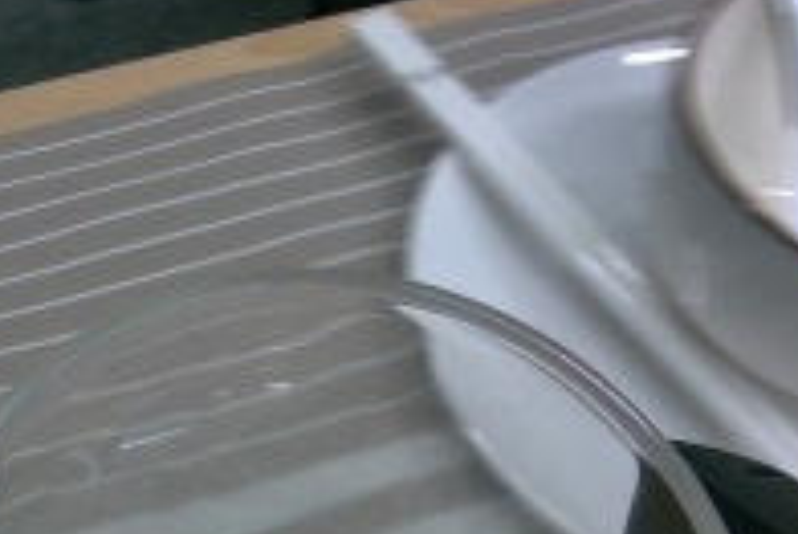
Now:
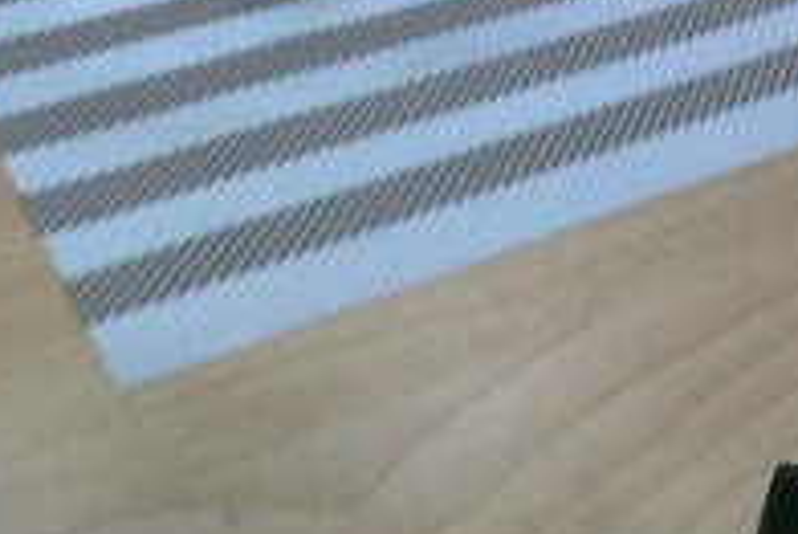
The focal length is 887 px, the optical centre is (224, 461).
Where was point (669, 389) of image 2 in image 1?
out of view
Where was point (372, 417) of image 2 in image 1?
out of view
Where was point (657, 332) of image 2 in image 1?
out of view
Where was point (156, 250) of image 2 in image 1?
out of view
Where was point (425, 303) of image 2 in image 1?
out of view
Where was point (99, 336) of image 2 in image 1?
out of view
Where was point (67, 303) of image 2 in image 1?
out of view
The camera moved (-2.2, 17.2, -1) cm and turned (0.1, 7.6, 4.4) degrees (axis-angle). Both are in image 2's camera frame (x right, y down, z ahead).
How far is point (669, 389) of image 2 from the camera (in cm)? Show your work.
Same point in image 1: out of view, so can't triangulate
Depth by eye ≈ 15.5 cm
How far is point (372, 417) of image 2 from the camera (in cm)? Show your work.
Same point in image 1: out of view, so can't triangulate
Depth by eye ≈ 15.0 cm
